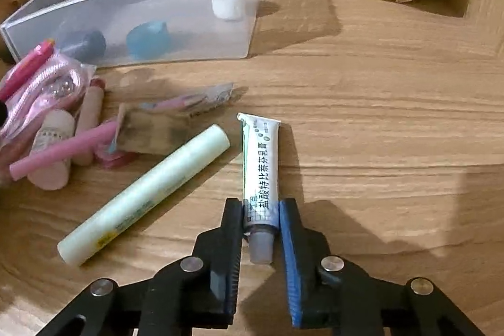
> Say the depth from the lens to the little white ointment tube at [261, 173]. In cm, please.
Approx. 13.3 centimeters
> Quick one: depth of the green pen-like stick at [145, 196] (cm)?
Approx. 13.2 centimeters
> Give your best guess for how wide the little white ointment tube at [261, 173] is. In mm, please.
Approx. 16 millimeters
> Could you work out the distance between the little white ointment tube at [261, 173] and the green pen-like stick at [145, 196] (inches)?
Approx. 2.3 inches
